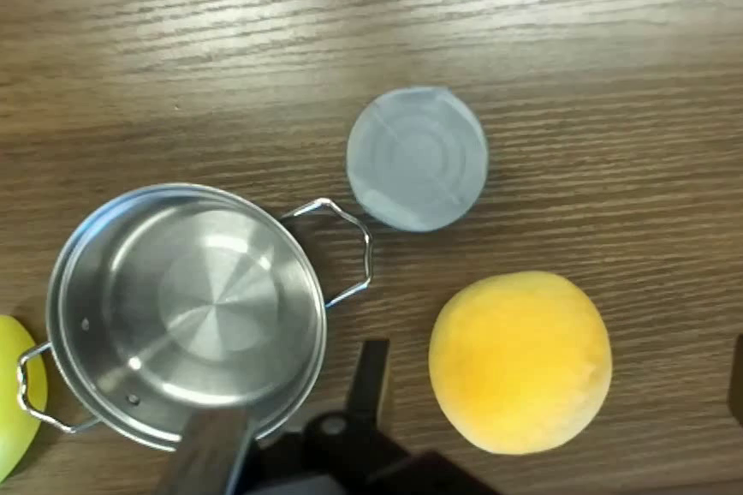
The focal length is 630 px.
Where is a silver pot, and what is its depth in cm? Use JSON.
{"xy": [187, 307], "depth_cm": 25.5}
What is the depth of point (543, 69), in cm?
24.7
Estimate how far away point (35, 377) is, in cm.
24.9
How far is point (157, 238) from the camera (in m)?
0.248
